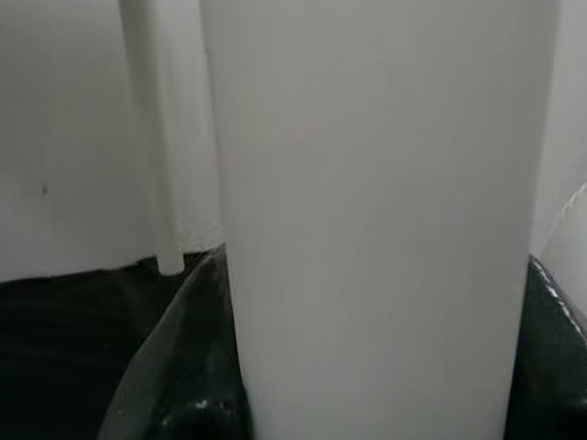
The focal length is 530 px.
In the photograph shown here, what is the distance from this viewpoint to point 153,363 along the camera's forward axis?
0.205 ft

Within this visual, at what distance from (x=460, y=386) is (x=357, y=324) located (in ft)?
0.04

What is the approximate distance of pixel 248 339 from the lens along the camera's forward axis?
0.06 m

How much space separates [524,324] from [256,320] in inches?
1.25

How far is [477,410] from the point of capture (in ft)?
0.19

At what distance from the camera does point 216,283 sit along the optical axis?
7.0 centimetres

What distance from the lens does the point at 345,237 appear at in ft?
0.18

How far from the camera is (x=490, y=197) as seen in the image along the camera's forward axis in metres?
0.06

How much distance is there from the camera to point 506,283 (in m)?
0.06

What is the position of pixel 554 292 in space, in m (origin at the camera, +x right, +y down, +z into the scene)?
(0.033, 0.009, 0.066)

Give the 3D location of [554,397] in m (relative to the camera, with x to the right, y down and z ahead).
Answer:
(0.027, 0.018, 0.056)

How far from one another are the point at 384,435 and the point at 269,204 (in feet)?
0.09

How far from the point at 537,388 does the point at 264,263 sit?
3.2 centimetres

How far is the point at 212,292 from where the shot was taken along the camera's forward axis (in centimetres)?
6.9

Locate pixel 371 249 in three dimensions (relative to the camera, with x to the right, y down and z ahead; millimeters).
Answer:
(8, 3, 54)

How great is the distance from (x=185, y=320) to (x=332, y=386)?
0.068 ft

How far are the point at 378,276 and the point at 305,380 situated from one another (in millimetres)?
14

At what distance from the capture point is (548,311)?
6.4cm
